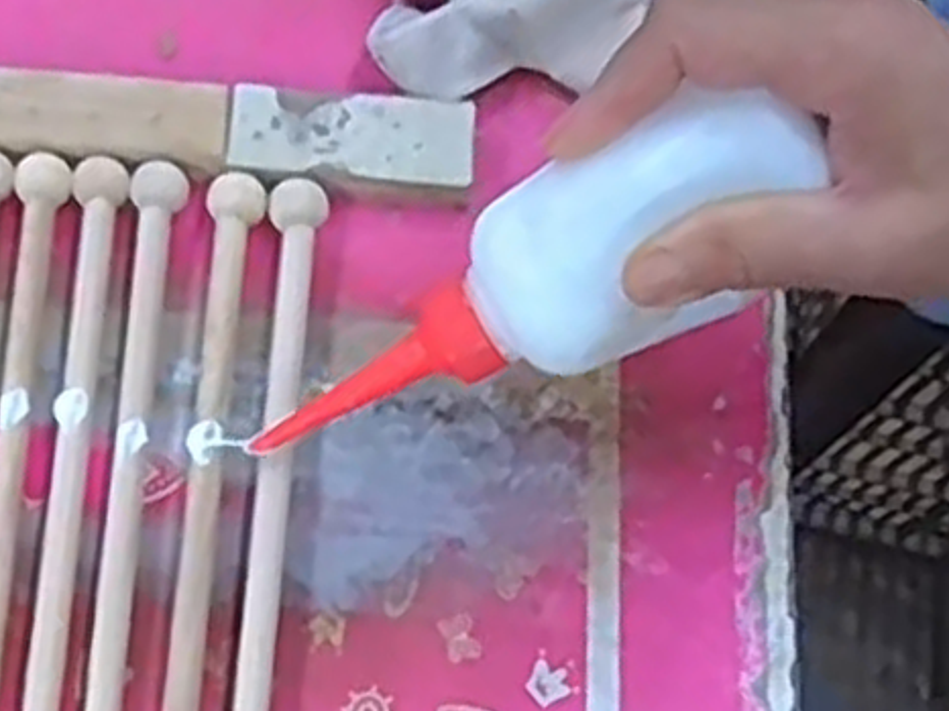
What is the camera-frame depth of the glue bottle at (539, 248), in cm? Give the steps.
Edges: (248, 443), (825, 149)
Physical size parallel to the image plane ≈ 18.3 cm
Size in the image = √((825 - 248)² + (443 - 149)²) = 648 px
Focal length ≈ 1370 px
Distance = focal length · physical size / size in the image = 1370 · 18.3 / 648 = 38.7 cm
